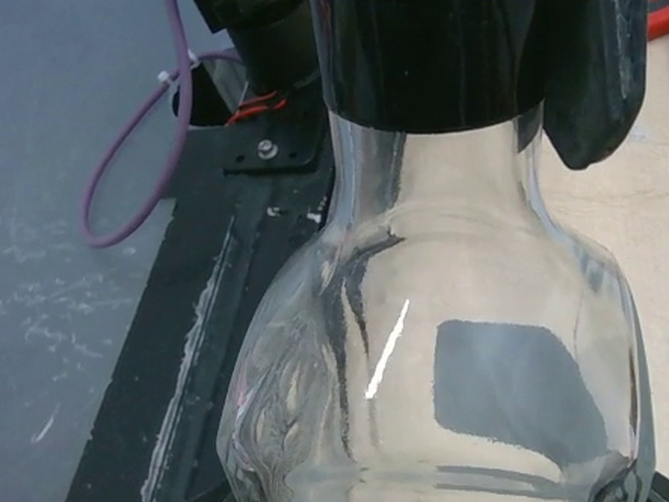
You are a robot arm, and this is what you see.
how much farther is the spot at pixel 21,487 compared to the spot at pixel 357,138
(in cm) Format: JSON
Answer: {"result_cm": 30.3}
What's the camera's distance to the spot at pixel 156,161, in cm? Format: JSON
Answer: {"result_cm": 52.2}
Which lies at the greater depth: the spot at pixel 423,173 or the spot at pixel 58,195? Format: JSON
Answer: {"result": "spot at pixel 58,195"}
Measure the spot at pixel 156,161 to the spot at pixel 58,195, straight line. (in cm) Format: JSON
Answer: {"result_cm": 7.8}
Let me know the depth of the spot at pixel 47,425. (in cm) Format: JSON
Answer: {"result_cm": 41.0}
